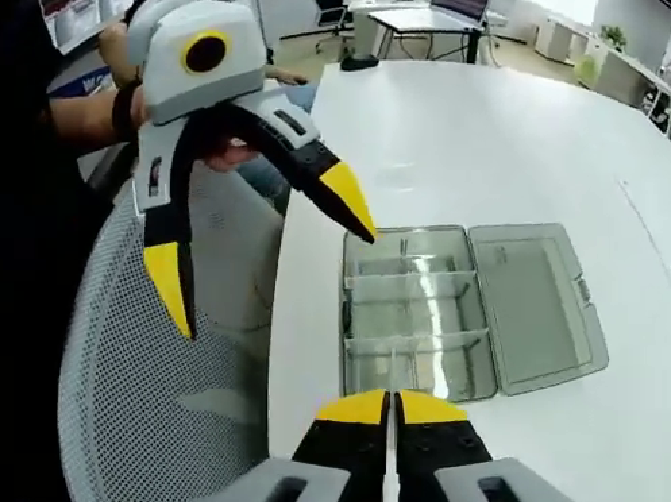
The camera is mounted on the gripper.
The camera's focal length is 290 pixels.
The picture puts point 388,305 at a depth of 10.6 in.
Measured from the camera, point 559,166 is 13.8 in away.
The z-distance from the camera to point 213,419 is 8.4 in.
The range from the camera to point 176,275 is 4.6 in.
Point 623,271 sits 9.2 in from the camera.
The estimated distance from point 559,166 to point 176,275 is 20.6 in.
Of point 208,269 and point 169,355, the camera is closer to point 169,355.
